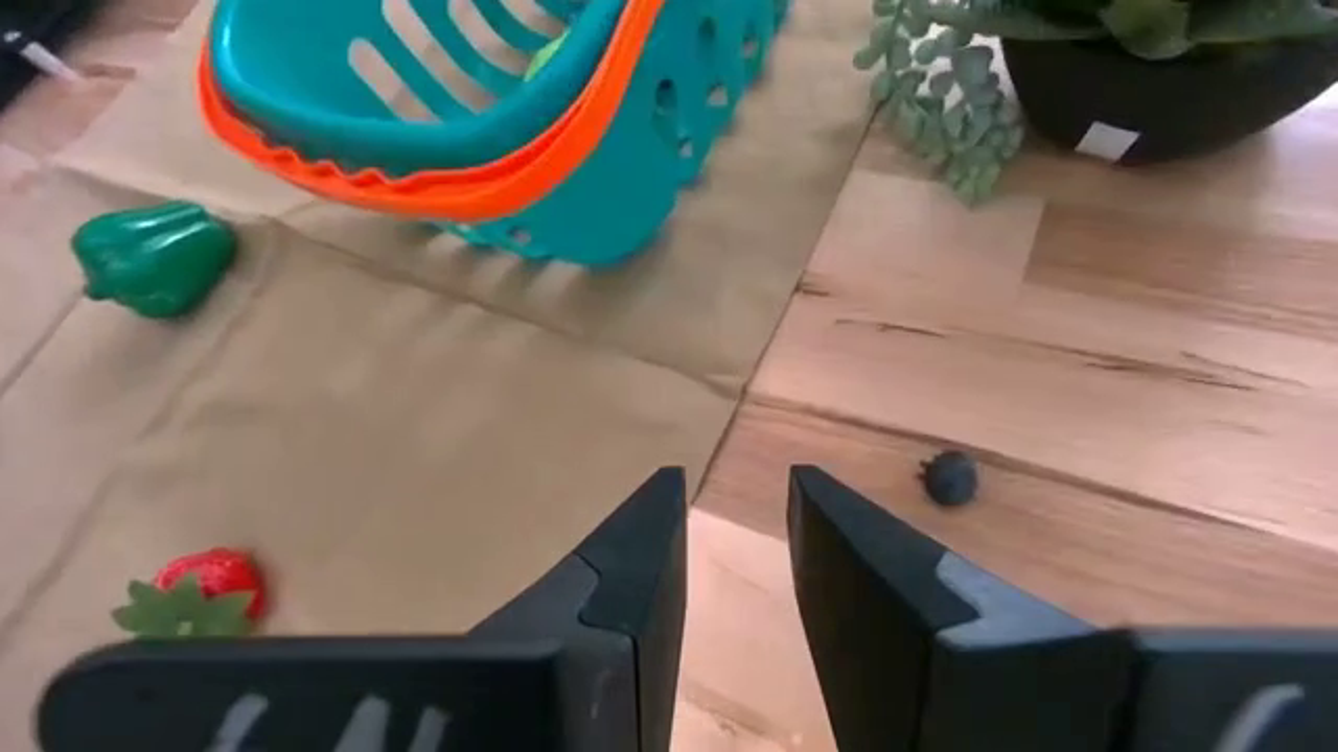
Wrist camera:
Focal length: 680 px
Estimate the distance between the camera and the small dark blue berry. Don't use digits. Eighteen centimetres.
